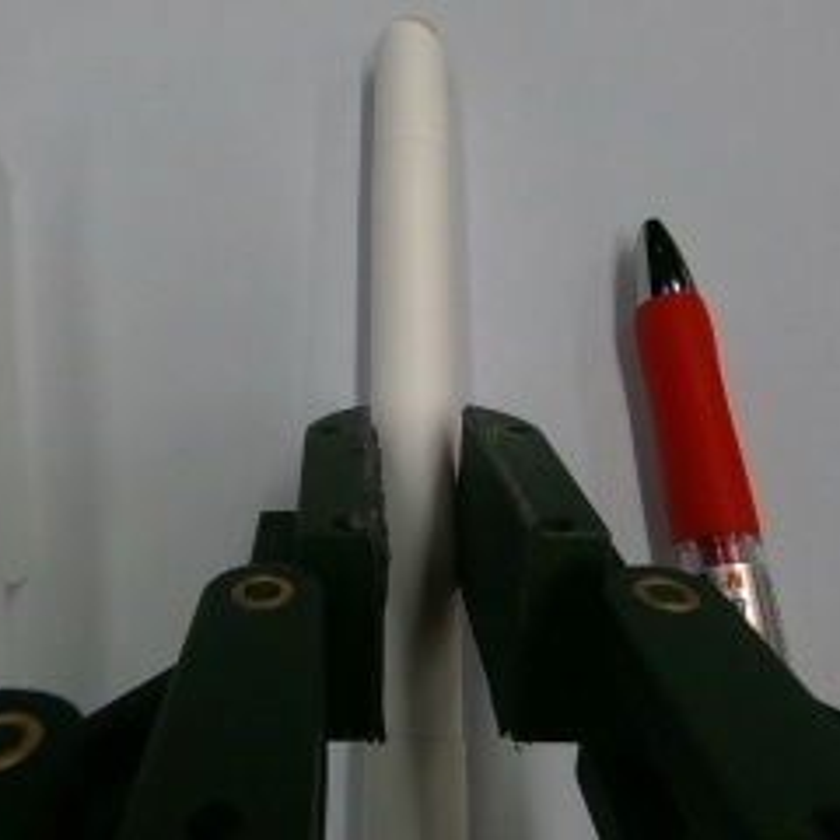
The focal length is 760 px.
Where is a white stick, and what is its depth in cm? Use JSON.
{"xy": [414, 764], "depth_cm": 8.3}
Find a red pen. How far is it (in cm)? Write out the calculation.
Pixel: (708, 491)
Endpoints: (660, 452), (735, 436)
Span in pixels = √((735 - 660)² + (452 - 436)²) = 77 px
True span ≈ 1.1 cm
Distance = focal length × true span / span in pixels = 760 × 1.1 / 77 = 10.9 cm
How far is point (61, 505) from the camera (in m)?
0.113
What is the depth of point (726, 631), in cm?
6.3
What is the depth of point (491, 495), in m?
0.082
